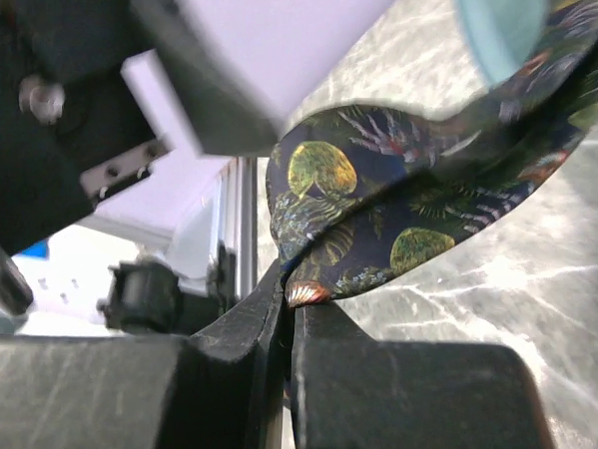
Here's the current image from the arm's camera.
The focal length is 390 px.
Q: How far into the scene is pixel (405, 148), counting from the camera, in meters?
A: Roughly 0.110 meters.
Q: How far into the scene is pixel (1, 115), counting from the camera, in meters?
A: Roughly 0.153 meters.
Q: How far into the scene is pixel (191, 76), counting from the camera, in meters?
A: Roughly 0.148 meters.
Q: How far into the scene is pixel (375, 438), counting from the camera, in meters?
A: Roughly 0.029 meters.
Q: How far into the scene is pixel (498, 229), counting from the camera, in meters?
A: Roughly 0.261 meters.
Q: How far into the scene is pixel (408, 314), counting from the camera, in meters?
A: Roughly 0.298 meters.
